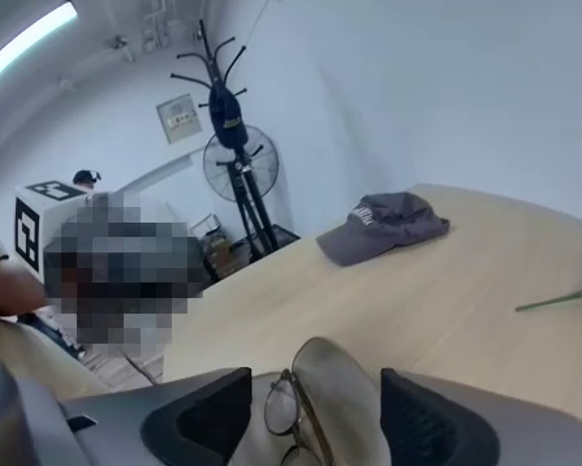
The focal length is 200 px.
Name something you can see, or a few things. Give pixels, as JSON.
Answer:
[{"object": "glasses", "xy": [304, 453]}]

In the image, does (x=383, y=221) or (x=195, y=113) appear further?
(x=195, y=113)

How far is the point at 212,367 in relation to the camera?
0.267m

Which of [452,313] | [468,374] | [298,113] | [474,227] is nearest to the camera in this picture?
[468,374]

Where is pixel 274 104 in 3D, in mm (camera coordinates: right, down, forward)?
(-180, -1249, 1826)

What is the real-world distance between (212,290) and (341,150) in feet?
3.836

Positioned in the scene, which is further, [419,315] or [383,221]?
[383,221]

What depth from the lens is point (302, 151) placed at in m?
1.736

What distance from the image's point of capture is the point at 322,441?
5.03 inches

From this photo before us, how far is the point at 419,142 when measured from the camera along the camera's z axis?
2.463ft

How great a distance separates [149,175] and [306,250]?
10.459 ft

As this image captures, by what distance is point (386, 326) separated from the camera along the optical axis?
0.238 m

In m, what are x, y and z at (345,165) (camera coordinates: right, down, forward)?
(0.357, -0.459, 1.297)

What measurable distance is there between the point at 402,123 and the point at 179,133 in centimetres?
313.7

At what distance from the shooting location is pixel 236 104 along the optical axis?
883 mm

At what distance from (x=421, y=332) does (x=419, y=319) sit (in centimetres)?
2.3

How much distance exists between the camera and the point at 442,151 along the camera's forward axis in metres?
0.671

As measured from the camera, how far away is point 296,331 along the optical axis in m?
0.286
